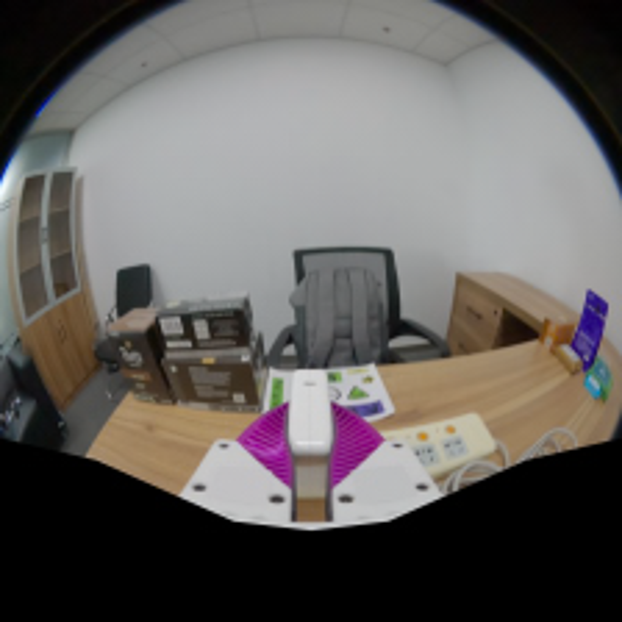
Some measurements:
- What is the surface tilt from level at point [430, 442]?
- 0 degrees
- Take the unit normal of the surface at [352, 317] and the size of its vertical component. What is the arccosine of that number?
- 53 degrees
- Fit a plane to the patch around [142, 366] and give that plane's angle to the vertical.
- 2 degrees
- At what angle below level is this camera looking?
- 22 degrees
